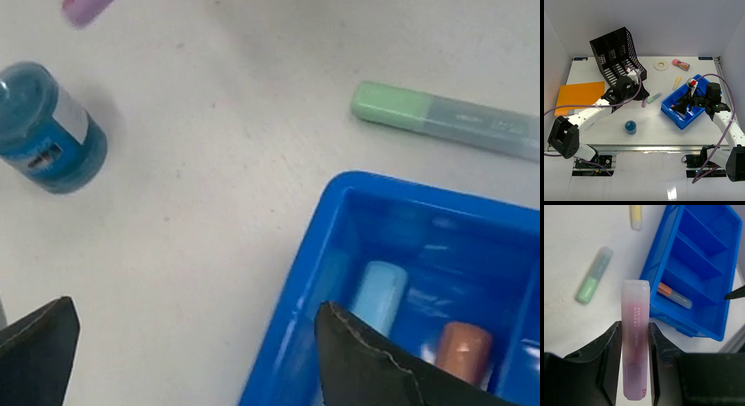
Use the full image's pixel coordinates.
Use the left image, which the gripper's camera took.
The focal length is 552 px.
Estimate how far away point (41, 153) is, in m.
0.359
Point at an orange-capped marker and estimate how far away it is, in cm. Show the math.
Position in the image: (462, 352)
Edge pixels: (438, 342), (488, 359)
Apparent size = √((488 - 438)² + (359 - 342)²) = 53 px
True size ≈ 2.4 cm
Depth = focal length × true size / apparent size = 552 × 2.4 / 53 = 25.0 cm
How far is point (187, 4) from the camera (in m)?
0.432
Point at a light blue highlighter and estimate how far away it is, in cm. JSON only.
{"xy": [379, 291], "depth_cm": 28.4}
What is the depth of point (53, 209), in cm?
40.3
